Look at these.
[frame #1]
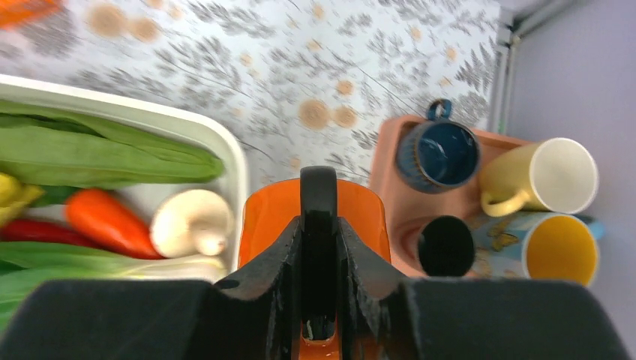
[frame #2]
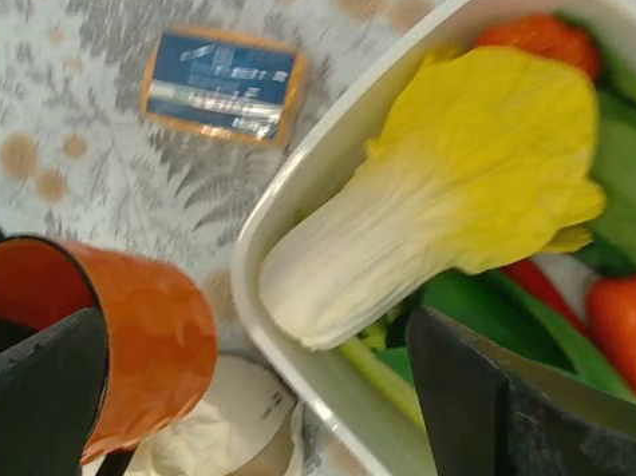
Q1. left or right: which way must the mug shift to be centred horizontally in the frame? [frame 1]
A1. left

